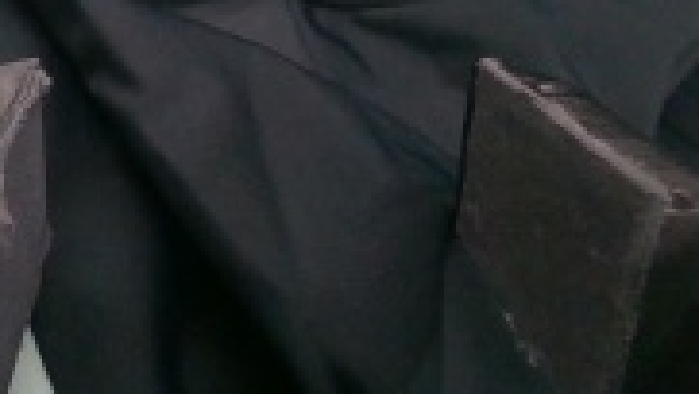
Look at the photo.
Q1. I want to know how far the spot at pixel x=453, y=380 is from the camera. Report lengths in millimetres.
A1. The distance between the lens and the spot at pixel x=453, y=380 is 130 millimetres.

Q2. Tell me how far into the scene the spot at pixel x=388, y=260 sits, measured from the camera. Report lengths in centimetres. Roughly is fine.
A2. The camera is separated from the spot at pixel x=388, y=260 by 13 centimetres.

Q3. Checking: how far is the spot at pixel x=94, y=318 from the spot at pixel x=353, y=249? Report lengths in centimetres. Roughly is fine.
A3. distance from the spot at pixel x=94, y=318 to the spot at pixel x=353, y=249 is roughly 4 centimetres

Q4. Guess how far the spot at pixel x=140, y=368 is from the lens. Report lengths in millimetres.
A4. Relative to the camera, the spot at pixel x=140, y=368 sits at a depth of 114 millimetres.

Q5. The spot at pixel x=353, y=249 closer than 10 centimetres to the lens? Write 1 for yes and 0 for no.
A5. 0

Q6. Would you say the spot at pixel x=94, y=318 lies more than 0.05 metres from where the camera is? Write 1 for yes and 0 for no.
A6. 1

